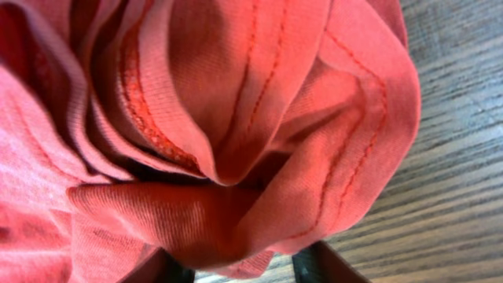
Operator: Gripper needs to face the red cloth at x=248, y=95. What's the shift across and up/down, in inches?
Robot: Right by 0.0 in, then up by 2.1 in.
